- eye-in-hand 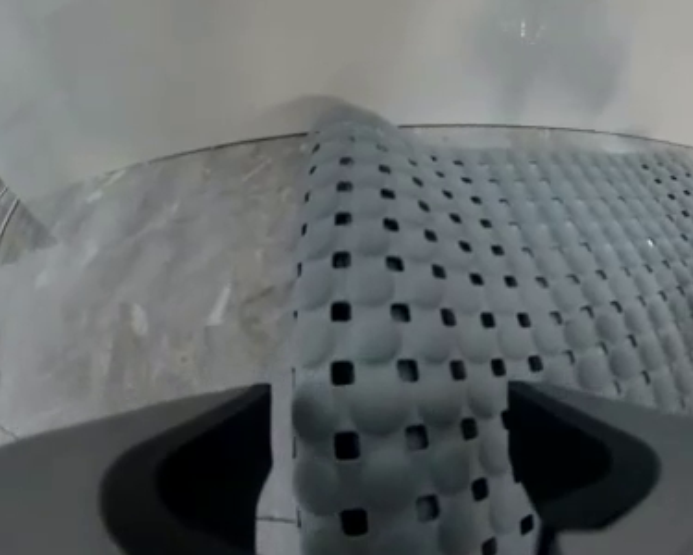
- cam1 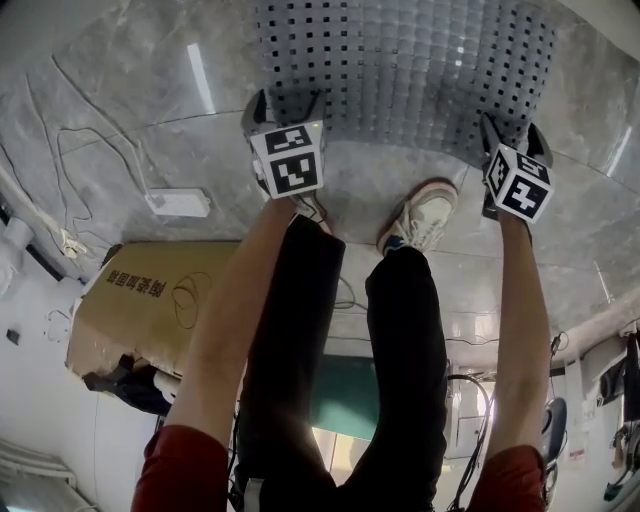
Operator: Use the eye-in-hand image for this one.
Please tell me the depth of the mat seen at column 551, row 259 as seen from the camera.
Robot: Roughly 12.7 cm from the viewpoint.
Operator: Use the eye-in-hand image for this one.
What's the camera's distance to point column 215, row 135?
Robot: The depth is 31.0 cm.
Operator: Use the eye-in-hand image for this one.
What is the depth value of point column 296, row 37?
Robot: It's about 22.1 cm away.
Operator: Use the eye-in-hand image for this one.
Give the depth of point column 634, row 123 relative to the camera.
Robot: Looks like 23.0 cm.
